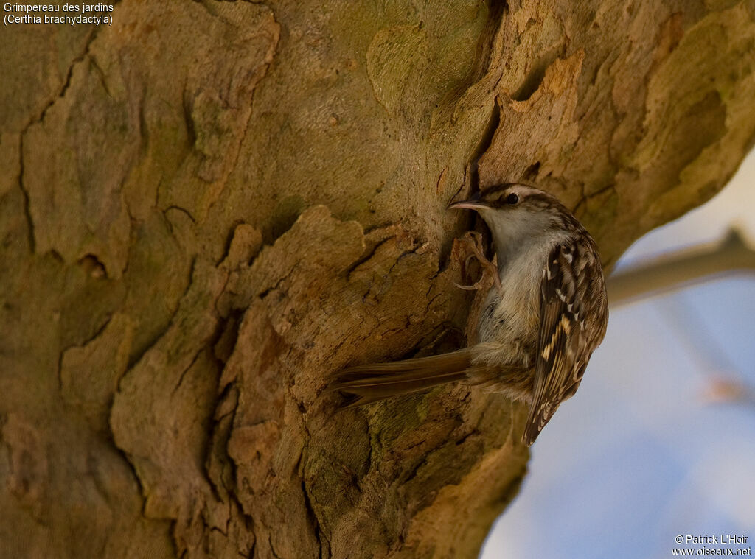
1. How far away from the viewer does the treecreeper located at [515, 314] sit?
0.346m
